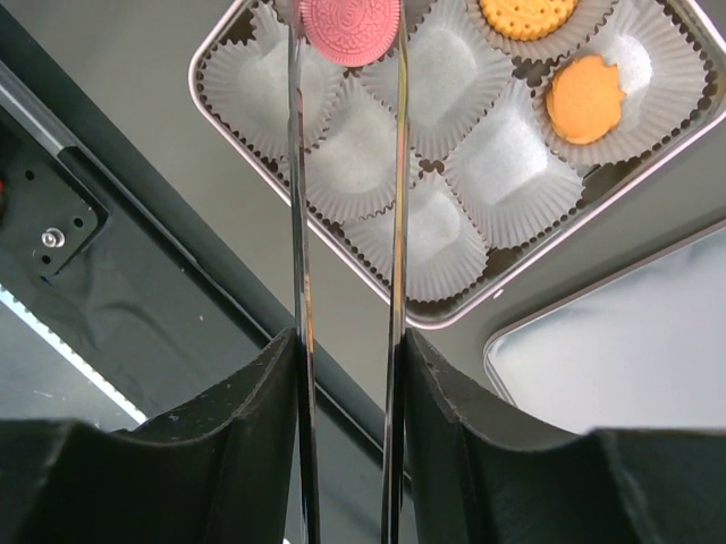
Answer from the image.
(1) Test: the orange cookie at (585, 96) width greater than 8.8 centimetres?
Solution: Nope.
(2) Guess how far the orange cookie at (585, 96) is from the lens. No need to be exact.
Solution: 22 centimetres.
